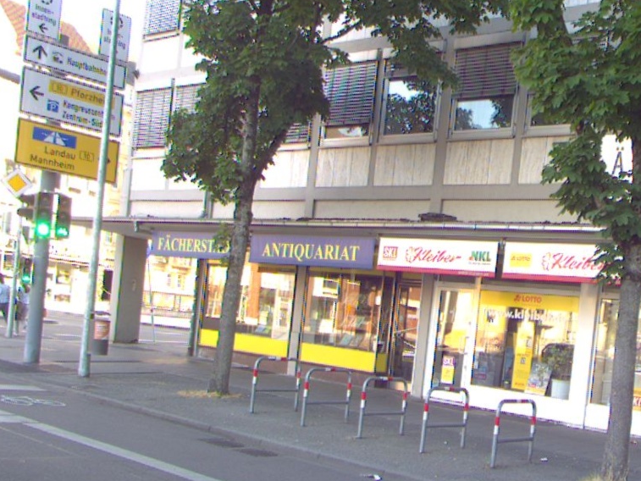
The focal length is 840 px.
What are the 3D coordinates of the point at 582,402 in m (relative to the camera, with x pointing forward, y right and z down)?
(13.67, 4.47, 2.63)

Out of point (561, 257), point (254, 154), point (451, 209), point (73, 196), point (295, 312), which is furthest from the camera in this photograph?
point (73, 196)

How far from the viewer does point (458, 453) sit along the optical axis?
10.1 m

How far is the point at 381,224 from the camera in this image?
48.9 ft

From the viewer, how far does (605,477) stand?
8.71 metres

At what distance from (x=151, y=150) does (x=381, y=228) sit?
443 inches

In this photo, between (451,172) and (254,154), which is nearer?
(254,154)

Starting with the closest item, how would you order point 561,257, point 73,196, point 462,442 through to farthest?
point 462,442 < point 561,257 < point 73,196

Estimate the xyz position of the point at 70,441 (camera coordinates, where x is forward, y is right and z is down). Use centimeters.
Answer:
(912, -258, 204)

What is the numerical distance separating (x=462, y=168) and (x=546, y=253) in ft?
12.5

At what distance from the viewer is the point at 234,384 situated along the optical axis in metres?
16.0

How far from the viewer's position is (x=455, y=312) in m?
16.8

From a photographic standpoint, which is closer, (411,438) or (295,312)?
(411,438)

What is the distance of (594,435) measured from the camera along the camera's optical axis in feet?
42.2

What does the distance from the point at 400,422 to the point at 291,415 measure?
1.66 m

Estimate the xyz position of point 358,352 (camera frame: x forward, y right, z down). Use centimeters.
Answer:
(1755, 80, 226)

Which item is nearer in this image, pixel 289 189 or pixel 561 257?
pixel 561 257

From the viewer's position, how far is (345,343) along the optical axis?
1860 cm

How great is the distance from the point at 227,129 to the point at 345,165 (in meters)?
3.16

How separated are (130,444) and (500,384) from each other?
10.4 metres

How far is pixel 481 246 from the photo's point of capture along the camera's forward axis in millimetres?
13773

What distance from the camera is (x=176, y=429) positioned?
10.9 meters

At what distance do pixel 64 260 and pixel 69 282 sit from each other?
8.24ft
